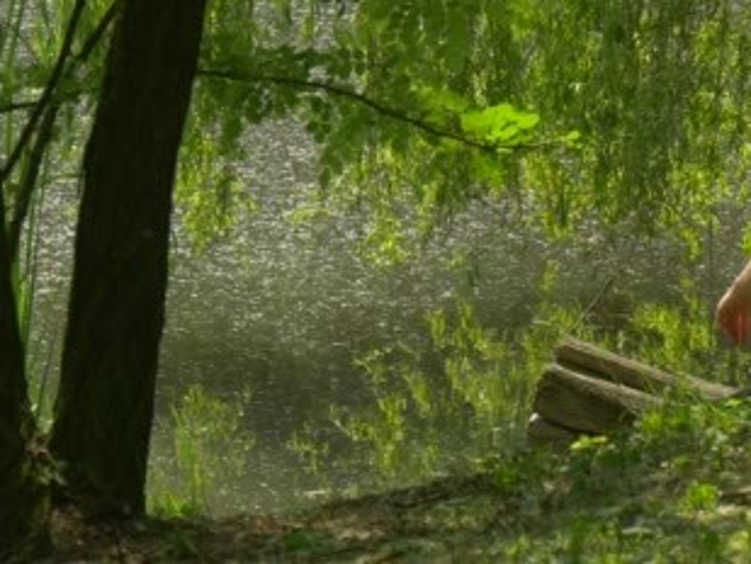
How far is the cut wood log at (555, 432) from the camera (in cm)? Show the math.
Edge pixels: (528, 417), (578, 439)
Real span ≈ 12.0 cm
Span in pixels = √((578 − 528)² + (439 − 417)²) = 55 px
Focal length ≈ 5640 px
Distance = focal length × real span ÷ span in pixels = 5640 × 12.0 ÷ 55 = 1230.5 cm
